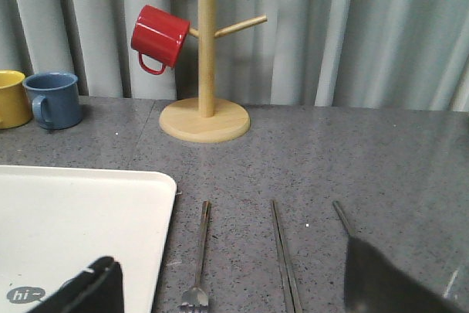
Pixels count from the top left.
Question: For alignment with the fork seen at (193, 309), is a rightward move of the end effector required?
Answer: no

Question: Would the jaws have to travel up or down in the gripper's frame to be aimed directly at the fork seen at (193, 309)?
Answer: down

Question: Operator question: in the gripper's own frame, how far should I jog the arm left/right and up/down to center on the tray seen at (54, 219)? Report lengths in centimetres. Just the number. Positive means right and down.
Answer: (-19.4, 11.8)

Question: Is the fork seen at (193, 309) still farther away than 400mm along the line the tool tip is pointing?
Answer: no

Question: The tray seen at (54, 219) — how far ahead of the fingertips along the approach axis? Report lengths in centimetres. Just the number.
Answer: 27.1

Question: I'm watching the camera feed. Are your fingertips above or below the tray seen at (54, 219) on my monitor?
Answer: below

